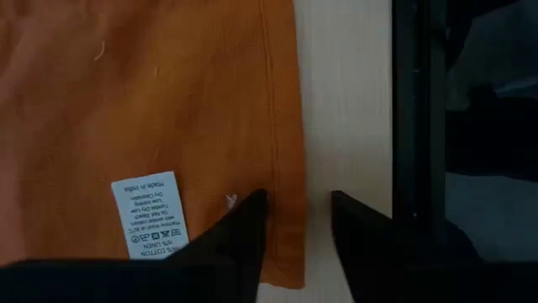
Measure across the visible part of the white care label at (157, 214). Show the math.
Physical size ≈ 2.5 cm
Edges: (122, 223), (182, 209)
Apparent size = √((182 − 122)² + (223 − 209)²) = 62 px
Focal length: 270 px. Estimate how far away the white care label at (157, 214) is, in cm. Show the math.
Distance from the camera = focal length × physical size / apparent size = 270 × 2.5 / 62 = 10.9 cm
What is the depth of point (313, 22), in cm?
10.4
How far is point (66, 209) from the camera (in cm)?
10.4
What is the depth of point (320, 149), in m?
0.100
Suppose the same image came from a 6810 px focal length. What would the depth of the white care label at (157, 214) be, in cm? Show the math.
Distance from the camera = focal length × physical size / apparent size = 6810 × 2.5 / 62 = 274.6 cm
